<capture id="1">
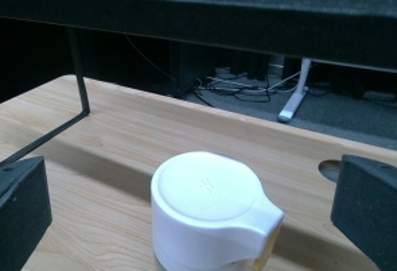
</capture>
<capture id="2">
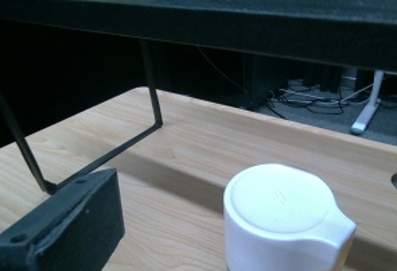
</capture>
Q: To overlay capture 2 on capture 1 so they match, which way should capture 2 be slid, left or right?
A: Left.
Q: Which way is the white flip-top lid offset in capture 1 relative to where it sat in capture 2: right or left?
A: Left.
